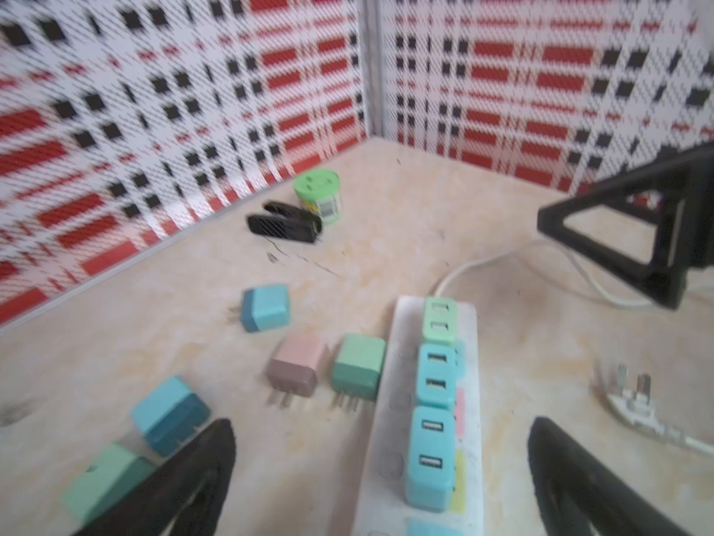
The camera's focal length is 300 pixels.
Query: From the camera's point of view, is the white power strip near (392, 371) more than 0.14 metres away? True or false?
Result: True
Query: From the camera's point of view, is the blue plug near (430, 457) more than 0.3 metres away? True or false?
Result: False
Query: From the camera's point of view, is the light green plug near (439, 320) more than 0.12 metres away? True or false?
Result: True
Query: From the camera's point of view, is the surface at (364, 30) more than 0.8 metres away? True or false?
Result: False
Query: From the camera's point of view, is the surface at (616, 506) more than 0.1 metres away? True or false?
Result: False
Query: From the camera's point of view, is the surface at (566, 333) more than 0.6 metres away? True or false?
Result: False
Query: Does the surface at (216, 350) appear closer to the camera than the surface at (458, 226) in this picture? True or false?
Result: True
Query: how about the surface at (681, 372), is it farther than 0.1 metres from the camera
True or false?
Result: True
